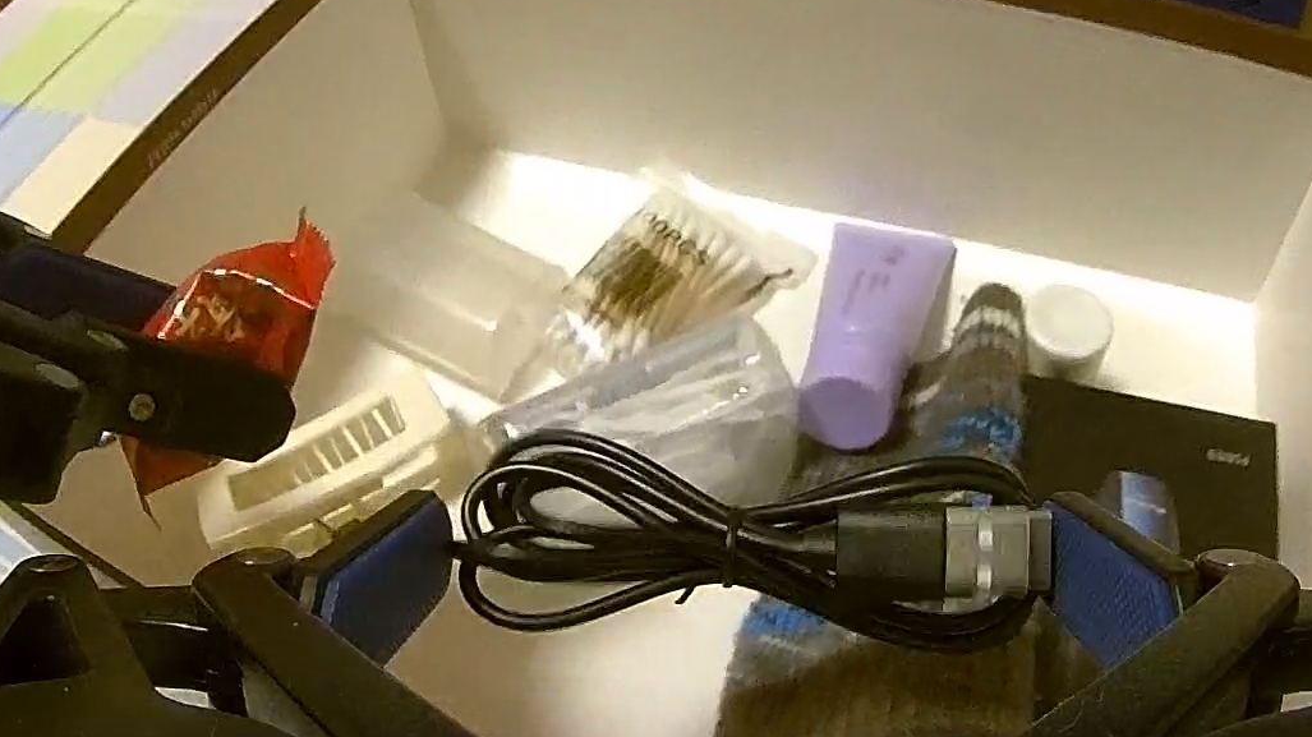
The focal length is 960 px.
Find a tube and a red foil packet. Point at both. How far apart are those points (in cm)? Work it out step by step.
Tube: at (885, 280), depth: about 31.2 cm
Red foil packet: at (247, 303), depth: about 16.7 cm
Gap in the image plane: about 14.2 cm
Depth gap = 31.2 - 16.7 = 14.5 cm
Straight-line distance = sqrt(gap in the image plane^2 + depth gap^2) = sqrt(14.2^2 + 14.5^2) = 20.3 cm
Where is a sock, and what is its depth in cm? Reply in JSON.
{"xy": [814, 695], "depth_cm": 19.8}
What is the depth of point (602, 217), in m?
0.368
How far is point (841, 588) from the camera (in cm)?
12.5
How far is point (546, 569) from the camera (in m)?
0.134
